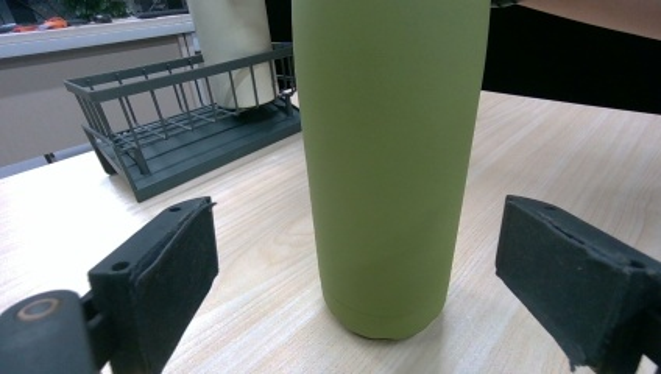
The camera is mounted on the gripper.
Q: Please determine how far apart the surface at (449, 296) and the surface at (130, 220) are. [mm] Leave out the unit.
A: 258
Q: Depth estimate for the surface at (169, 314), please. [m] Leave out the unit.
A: 0.072
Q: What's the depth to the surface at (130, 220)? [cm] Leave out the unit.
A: 28.5
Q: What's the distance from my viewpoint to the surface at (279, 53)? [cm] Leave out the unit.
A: 37.5
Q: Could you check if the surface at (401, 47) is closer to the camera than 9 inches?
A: Yes.
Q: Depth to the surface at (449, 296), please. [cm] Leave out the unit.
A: 19.0
